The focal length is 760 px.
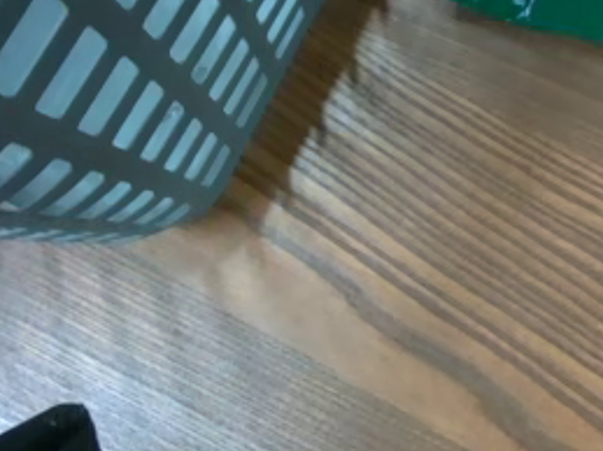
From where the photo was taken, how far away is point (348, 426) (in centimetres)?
37.1

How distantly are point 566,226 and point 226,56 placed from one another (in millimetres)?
181

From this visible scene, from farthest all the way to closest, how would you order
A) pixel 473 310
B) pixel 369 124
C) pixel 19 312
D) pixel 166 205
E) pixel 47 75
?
pixel 19 312 > pixel 369 124 > pixel 473 310 > pixel 166 205 > pixel 47 75

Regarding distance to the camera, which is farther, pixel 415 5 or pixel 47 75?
pixel 415 5

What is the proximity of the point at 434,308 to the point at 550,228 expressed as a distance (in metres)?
0.07

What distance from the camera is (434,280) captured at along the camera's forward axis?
371 mm

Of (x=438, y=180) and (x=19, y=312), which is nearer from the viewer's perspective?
(x=438, y=180)

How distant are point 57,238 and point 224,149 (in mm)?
80

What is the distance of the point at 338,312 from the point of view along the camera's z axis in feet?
1.25

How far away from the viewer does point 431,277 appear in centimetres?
37.1

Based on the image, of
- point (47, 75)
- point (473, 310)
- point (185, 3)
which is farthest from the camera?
point (473, 310)

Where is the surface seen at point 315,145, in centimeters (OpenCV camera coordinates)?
(0.8, -4.2, 39.7)

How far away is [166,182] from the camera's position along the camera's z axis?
0.31 metres

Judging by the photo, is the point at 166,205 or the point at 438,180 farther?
the point at 438,180

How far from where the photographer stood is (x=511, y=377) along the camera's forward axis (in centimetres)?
35.5

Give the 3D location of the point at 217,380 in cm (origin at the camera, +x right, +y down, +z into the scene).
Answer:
(-3.8, 7.5, 39.1)

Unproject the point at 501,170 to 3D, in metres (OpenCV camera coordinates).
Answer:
(0.101, -0.027, 0.370)

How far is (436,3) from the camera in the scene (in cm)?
39.3

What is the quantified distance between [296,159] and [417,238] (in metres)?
0.07

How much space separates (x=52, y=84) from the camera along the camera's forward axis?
0.21 m

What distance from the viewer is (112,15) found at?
21.8 cm

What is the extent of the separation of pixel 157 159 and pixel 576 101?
0.681 ft

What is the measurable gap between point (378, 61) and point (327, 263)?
10.9 cm
